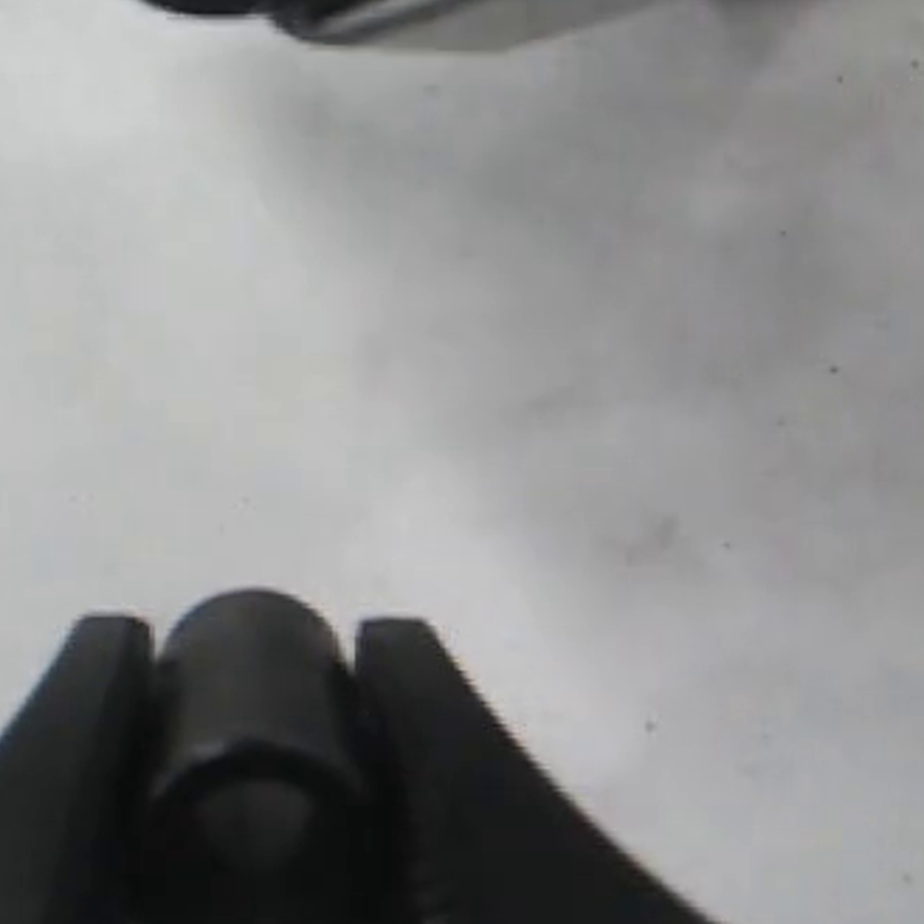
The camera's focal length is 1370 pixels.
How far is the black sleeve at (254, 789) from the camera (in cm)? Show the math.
Real size ≈ 1.6 cm
Edge pixels: (138, 800), (371, 779)
Size in pixels = √((371 − 138)² + (800 − 779)²) = 234 px
Distance from the camera = focal length × real size / size in pixels = 1370 × 1.6 / 234 = 9.4 cm
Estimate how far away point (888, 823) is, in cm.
16.7
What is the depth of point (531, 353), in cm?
20.2
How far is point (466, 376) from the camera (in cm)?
20.3
